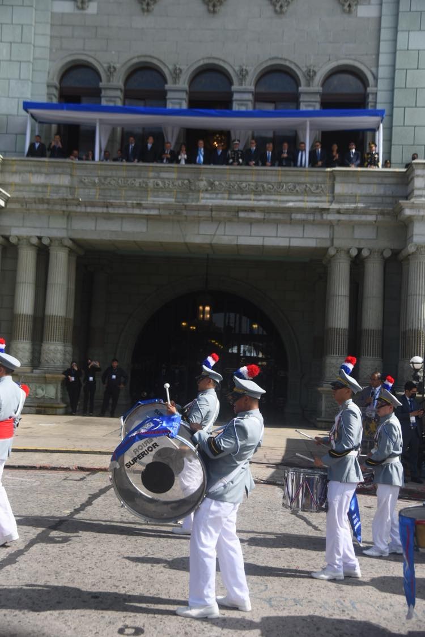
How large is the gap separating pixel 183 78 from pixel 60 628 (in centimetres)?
2166

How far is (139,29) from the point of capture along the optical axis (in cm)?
2431

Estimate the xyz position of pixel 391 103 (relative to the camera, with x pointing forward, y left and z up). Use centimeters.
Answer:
(2333, -595, 715)

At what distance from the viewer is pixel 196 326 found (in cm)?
2800

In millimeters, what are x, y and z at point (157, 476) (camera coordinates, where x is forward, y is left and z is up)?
(6141, 484, -1386)

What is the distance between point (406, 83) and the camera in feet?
75.8

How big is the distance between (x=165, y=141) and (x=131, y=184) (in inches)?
116

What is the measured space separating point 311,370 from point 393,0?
13127 millimetres

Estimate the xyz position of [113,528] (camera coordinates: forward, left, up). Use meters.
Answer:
(8.43, 1.19, -2.53)

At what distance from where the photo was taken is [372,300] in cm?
2164

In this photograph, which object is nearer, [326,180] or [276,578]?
[276,578]

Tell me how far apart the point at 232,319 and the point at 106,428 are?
414 inches

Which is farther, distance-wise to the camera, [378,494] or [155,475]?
[378,494]

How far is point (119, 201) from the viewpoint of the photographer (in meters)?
21.7

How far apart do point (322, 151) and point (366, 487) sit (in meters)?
14.1

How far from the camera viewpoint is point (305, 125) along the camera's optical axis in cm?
2266

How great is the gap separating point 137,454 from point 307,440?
12.5 m

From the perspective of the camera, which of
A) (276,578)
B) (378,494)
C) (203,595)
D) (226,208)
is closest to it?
(203,595)

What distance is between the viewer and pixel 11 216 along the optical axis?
22.3 metres

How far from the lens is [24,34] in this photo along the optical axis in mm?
24078

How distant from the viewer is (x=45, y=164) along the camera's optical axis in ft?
72.4

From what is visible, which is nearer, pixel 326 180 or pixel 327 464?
pixel 327 464

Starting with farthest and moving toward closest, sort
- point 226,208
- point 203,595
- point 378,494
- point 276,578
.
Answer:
point 226,208
point 378,494
point 276,578
point 203,595
